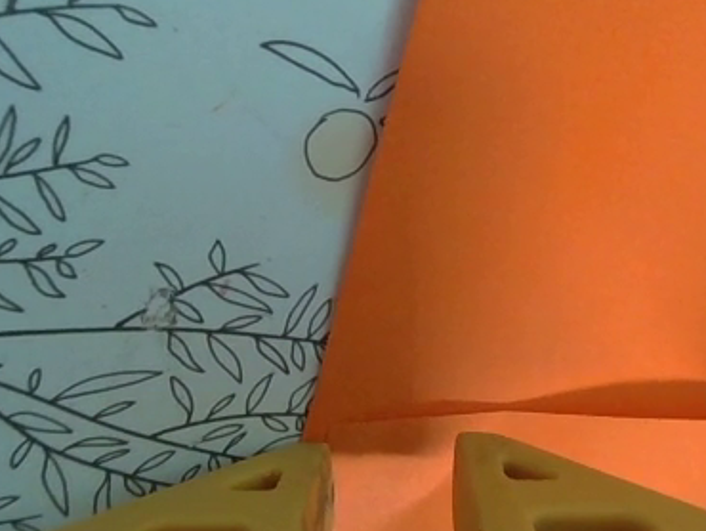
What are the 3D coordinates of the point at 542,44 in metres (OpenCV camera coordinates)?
(0.022, -0.025, 0.084)

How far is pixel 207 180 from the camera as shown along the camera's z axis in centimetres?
7.2

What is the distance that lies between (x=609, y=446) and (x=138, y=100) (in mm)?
90

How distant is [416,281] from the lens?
9.0cm

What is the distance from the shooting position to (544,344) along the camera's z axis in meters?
0.103

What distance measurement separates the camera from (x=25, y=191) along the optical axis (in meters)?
0.064

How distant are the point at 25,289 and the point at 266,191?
0.024 meters

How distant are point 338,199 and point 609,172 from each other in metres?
0.039

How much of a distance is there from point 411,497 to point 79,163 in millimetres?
63

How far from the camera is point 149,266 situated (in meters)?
0.073

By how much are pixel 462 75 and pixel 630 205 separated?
0.113 feet

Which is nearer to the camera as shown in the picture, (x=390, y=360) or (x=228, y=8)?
(x=228, y=8)

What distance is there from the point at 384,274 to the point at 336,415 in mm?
19

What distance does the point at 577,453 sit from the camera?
0.115 metres

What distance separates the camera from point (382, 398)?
0.313 ft

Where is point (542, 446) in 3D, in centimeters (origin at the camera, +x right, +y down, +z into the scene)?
(2.8, 2.6, 11.1)

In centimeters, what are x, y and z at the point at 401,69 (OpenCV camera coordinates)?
(0.5, -2.1, 7.8)

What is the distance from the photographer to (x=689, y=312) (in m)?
0.115

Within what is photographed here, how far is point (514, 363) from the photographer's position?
102 mm

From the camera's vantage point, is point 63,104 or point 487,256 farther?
point 487,256
